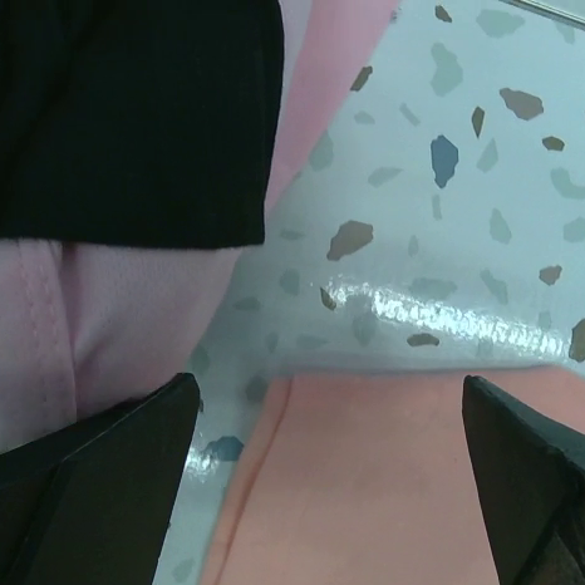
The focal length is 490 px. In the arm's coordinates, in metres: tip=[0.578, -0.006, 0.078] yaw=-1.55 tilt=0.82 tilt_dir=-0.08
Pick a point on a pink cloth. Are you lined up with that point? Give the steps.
Pink cloth: pixel (89, 325)
Going straight down, the gripper lands at: (319, 358)
Gap right in the picture ≈ -0.053 m
Gap up in the picture ≈ 0.021 m
Picture right, in the arm's axes = (cos(yaw), sin(yaw)) = (cos(-1.55), sin(-1.55)) = (0.021, -1.000)
Picture up, in the arm's axes = (-sin(yaw), cos(yaw)) = (1.000, 0.021)
Move = gap right · picture right + gap up · picture up = -0.053 · (0.021, -1.000) + 0.021 · (1.000, 0.021) = (0.020, 0.053) m
Target = tip + move = (0.578, -0.006) + (0.020, 0.053) = (0.598, 0.047) m
Length of the move = √(0.020² + 0.053²) = 0.057 m
Lined up (within 0.02 m)? 0.057 ≥ 0.02, so no
